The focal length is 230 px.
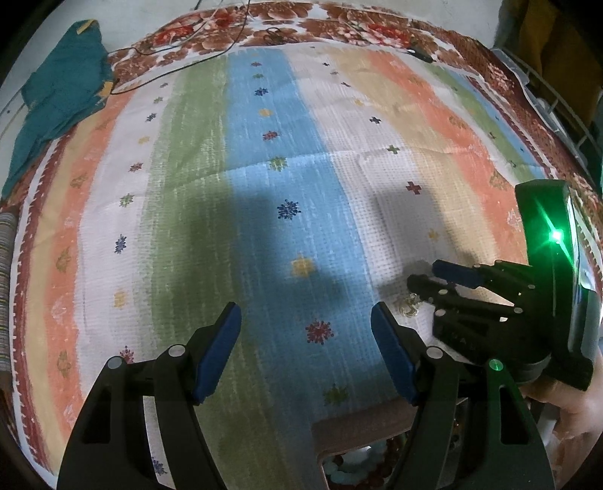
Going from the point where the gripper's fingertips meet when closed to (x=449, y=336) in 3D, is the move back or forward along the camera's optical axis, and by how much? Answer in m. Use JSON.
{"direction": "back", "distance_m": 0.021}

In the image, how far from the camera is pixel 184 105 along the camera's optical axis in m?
0.284

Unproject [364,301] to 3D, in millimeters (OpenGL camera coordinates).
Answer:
(51, -45, -193)

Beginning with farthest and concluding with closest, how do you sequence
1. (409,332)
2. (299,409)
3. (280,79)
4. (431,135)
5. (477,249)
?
(280,79) > (431,135) > (477,249) > (299,409) > (409,332)

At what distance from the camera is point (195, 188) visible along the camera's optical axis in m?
0.225

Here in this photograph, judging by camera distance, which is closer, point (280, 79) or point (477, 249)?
point (477, 249)

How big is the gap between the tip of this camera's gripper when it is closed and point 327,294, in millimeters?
66

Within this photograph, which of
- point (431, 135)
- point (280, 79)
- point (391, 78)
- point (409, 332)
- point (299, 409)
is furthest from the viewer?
point (391, 78)

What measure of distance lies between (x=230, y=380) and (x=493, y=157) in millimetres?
504

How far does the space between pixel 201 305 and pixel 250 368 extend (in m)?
0.067

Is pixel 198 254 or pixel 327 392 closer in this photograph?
pixel 327 392

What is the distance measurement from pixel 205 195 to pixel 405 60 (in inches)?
23.48

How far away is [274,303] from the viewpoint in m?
0.188

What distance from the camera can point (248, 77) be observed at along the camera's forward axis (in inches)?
12.48

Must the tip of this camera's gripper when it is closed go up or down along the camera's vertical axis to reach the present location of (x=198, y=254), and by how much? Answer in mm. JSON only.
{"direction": "up", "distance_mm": 29}

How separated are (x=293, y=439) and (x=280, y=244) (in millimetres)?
173

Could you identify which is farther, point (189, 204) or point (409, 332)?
point (189, 204)

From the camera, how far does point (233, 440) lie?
5.25 inches

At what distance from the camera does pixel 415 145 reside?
0.266 m

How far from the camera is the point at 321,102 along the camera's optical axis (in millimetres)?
291

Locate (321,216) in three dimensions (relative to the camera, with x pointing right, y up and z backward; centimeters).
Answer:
(1.6, 3.1, -22.0)

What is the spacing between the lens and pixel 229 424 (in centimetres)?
14.0

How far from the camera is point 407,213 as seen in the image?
22.4 cm

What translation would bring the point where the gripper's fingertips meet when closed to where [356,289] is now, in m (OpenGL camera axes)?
(0.045, -0.001, -0.066)

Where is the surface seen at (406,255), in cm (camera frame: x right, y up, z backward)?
(9.8, -0.7, -20.9)

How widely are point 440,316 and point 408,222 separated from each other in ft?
0.397

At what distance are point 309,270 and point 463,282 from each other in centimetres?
14.1
